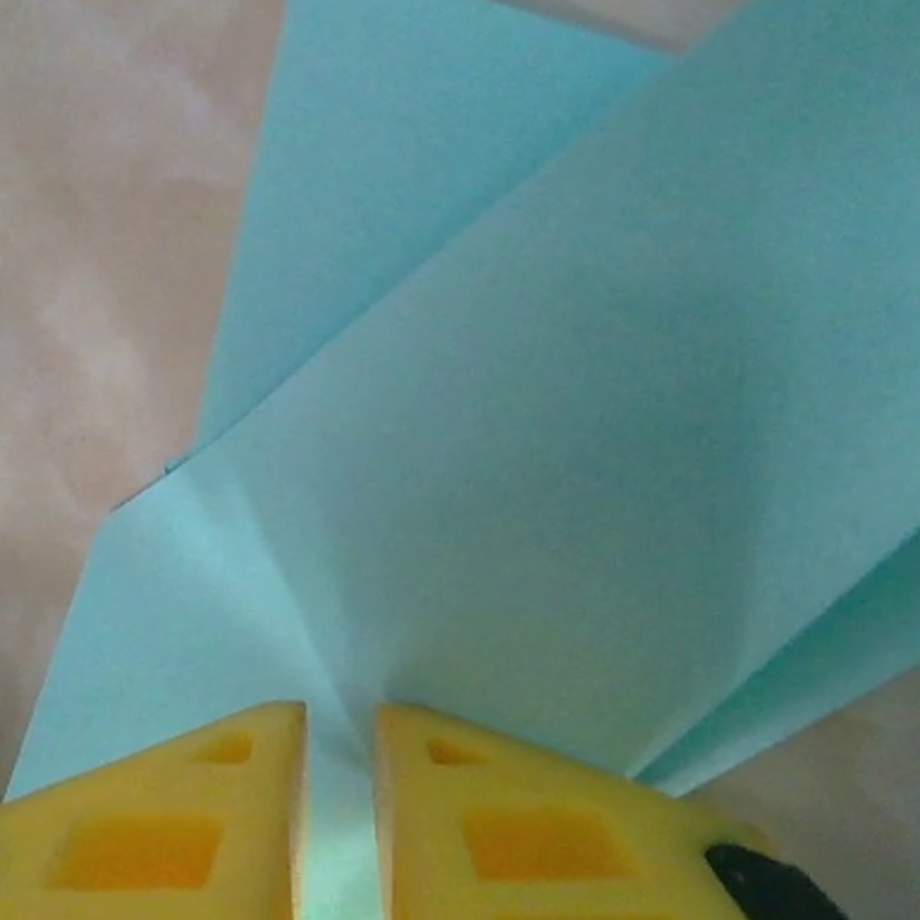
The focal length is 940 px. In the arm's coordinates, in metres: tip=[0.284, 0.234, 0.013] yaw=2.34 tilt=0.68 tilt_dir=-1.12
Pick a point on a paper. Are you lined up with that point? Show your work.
Paper: pixel (603, 385)
Where the gripper would land if it went straight down: (354, 743)
Gap right in the image: about 0.023 m
Gap up in the image: about 0.041 m
Image right, in the arm's axes = (cos(yaw), sin(yaw)) = (cos(2.34), sin(2.34)) = (-0.696, 0.718)
Image up, in the arm's axes = (-sin(yaw), cos(yaw)) = (-0.718, -0.696)
Move = gap right * image right + gap up * image up = 0.023 * (-0.696, 0.718) + 0.041 * (-0.718, -0.696) = (-0.045, -0.012) m
Goal = tip + move = (0.284, 0.234) + (-0.045, -0.012) = (0.239, 0.222) m
Distance to move = sqrt((-0.045)^2 + (-0.012)^2) = 0.047 m
Lined up (within 0.02 m)? 0.047 >= 0.02, so no
